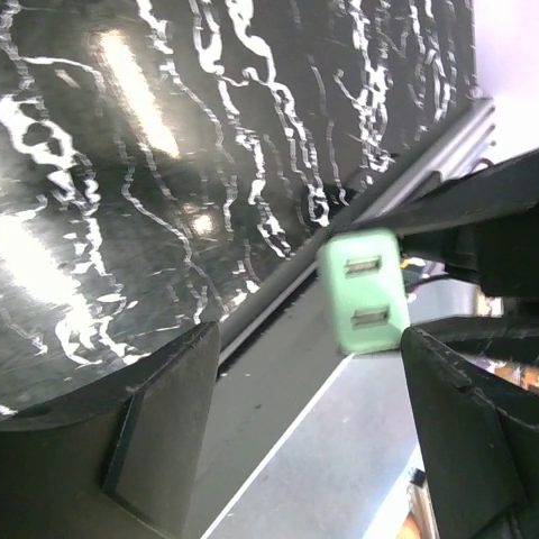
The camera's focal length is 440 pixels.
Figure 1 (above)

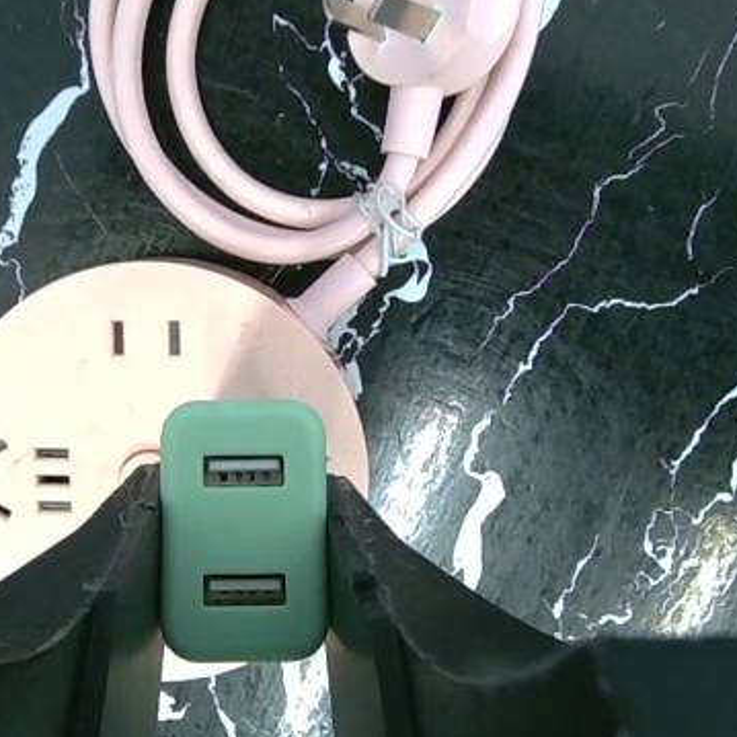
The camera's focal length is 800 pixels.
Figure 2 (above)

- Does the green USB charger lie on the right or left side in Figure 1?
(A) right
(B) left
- A
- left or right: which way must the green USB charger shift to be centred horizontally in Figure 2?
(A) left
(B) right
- B
